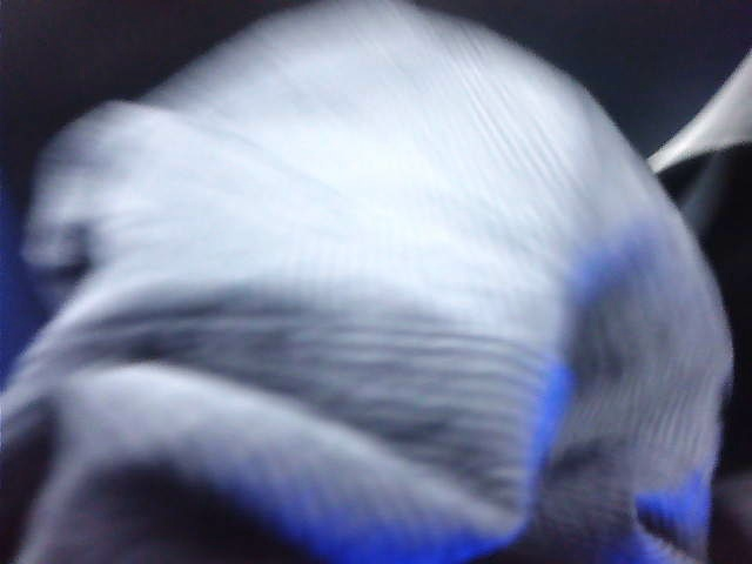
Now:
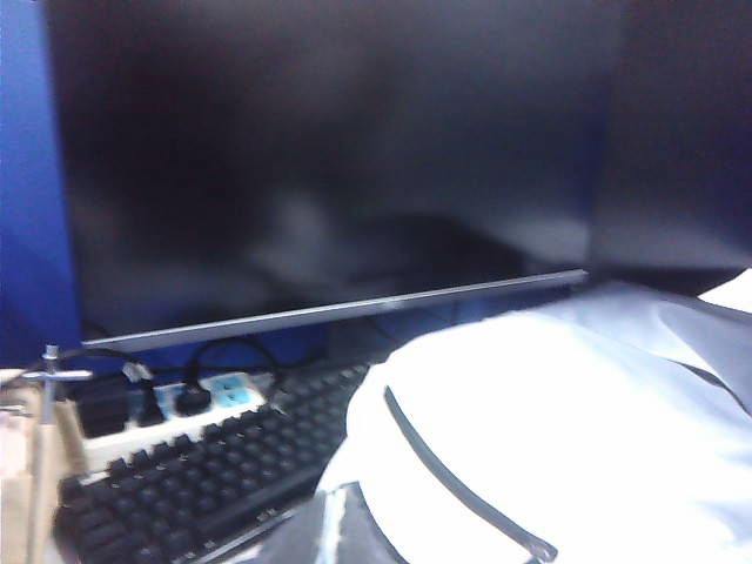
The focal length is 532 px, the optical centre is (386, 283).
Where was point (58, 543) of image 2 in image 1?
out of view
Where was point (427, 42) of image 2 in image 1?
out of view
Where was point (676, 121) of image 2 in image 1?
out of view
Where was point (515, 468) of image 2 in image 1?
out of view
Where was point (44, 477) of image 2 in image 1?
out of view
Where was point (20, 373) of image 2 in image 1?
out of view
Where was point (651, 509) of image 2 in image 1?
out of view
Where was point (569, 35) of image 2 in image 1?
out of view
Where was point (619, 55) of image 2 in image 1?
out of view
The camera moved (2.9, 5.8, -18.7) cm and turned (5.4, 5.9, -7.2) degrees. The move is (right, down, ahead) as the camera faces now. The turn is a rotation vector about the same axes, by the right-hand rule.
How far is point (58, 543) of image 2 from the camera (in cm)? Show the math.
Match in image 1: out of view, so can't triangulate
Depth ≈ 42.9 cm
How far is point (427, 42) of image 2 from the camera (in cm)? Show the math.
Match in image 1: out of view, so can't triangulate
Depth ≈ 53.0 cm
